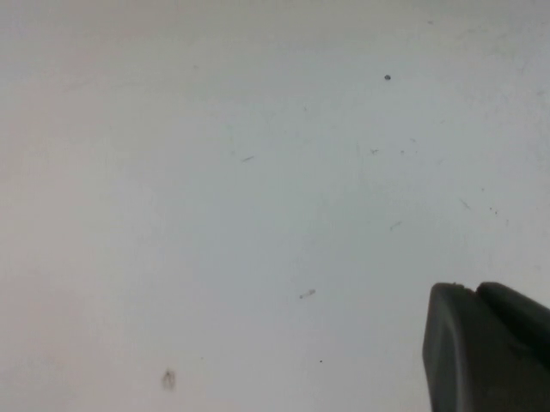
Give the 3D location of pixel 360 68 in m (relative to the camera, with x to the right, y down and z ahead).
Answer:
(0.045, -0.071, 0.257)

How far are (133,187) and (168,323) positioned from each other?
0.218 ft

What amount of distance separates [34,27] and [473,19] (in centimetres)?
21.7

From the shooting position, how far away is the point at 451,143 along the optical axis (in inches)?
9.87

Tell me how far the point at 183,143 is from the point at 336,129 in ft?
0.244

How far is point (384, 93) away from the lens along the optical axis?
255 mm

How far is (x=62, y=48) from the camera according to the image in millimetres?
259

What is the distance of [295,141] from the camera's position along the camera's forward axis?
251mm

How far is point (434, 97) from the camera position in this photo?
255mm

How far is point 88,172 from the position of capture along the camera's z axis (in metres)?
0.251

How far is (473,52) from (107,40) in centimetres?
18.0

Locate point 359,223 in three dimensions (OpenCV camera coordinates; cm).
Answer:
(4.3, 0.5, 24.4)

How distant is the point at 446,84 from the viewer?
25.6 centimetres

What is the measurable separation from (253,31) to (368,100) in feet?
0.220

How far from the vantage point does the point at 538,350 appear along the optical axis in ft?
0.282

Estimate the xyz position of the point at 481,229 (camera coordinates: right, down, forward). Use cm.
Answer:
(9.9, 0.8, 24.3)

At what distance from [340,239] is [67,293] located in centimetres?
12.9

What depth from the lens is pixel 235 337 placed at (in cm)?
23.3
